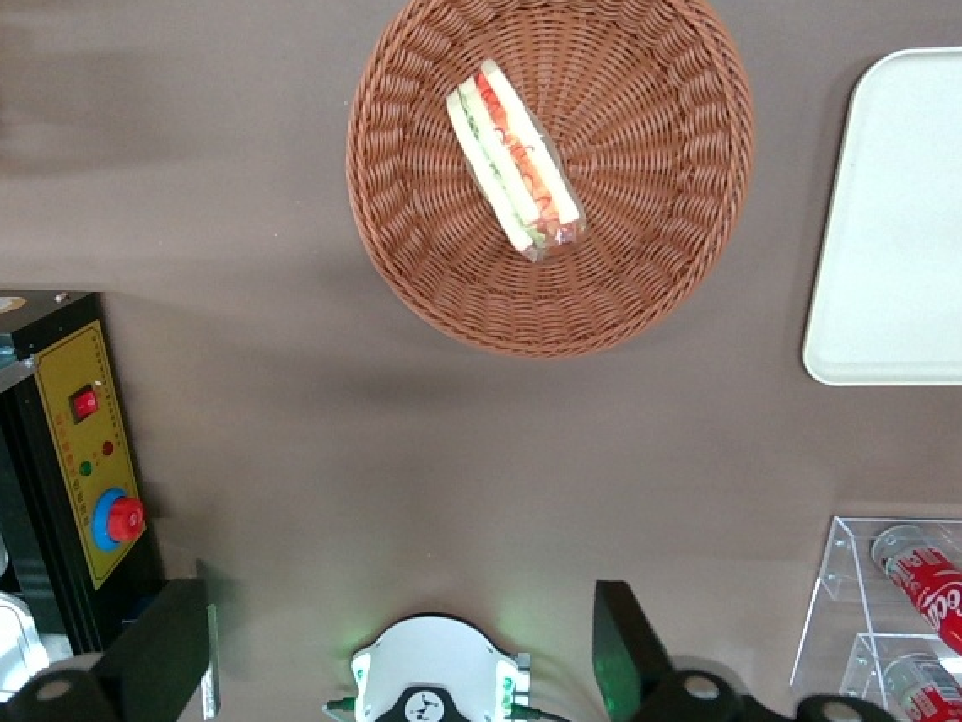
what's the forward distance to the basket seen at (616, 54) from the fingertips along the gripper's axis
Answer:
35.9 cm
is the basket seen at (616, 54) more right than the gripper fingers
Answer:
Yep
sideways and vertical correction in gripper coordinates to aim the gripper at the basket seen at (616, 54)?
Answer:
Right: 13.3 cm, up: 23.6 cm
